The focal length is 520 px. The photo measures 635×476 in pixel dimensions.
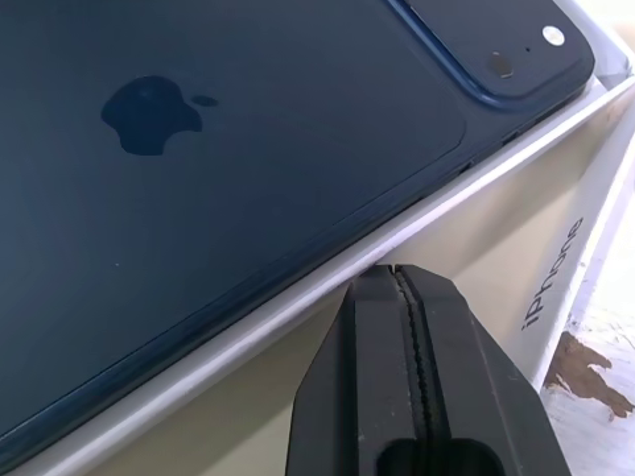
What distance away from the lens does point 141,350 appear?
7.9 cm

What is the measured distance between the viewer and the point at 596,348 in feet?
0.366

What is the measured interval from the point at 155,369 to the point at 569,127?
10.2 centimetres

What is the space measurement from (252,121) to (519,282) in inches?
2.83

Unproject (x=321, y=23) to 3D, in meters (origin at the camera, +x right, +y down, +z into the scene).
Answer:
(0.001, -0.045, 0.110)

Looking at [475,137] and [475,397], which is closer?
[475,397]

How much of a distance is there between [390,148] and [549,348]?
0.048m

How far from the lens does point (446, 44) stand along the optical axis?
113mm

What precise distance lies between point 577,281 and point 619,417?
0.101ft

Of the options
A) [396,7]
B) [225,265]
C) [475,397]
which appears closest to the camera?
[475,397]

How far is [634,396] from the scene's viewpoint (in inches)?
4.24

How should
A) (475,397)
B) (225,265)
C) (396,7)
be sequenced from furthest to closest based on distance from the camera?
(396,7)
(225,265)
(475,397)

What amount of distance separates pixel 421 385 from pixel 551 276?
0.224 feet

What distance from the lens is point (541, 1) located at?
0.125 metres

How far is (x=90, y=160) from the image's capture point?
0.090 meters

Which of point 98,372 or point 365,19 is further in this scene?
point 365,19

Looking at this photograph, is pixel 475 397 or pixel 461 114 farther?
pixel 461 114

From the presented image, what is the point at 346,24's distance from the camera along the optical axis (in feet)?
0.363

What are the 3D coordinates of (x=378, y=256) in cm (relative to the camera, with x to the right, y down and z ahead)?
(1.1, 0.3, 9.6)

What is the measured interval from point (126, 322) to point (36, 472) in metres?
0.024

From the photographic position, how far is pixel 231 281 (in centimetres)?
8.4

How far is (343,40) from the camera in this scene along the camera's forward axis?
0.109m

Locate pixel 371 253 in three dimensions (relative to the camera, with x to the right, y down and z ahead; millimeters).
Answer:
(10, 3, 95)
